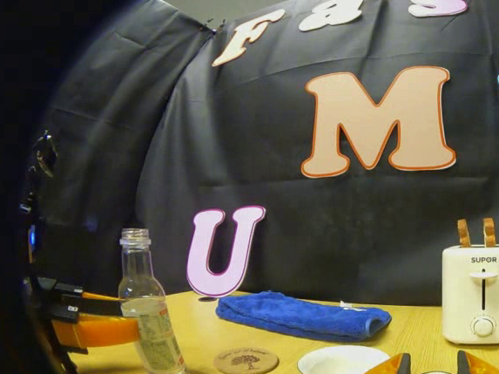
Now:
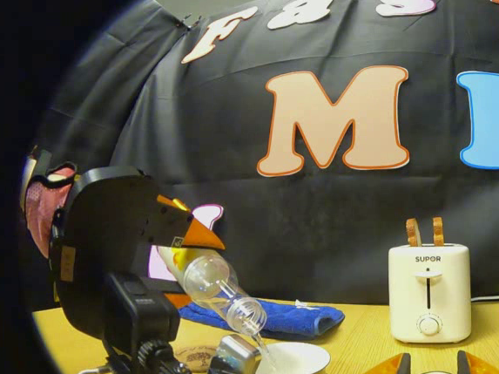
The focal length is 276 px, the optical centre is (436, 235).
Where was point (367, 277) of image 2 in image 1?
[415, 278]
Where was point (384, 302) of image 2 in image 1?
[435, 303]
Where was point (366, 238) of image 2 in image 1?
[414, 239]
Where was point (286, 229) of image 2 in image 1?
[331, 230]
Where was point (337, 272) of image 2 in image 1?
[383, 273]
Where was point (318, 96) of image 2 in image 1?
[360, 97]
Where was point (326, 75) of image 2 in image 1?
[366, 76]
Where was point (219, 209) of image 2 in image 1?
[261, 211]
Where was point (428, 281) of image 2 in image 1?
[483, 282]
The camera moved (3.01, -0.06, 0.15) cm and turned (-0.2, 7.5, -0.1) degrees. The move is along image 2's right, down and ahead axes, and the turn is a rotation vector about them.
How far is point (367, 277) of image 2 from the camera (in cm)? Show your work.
In image 1: (415, 278)
Lens distortion: too large to triangulate
Depth by eye ≈ 67.2 cm
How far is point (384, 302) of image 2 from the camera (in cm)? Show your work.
In image 1: (435, 303)
Lens distortion: too large to triangulate
Depth by eye ≈ 68.1 cm
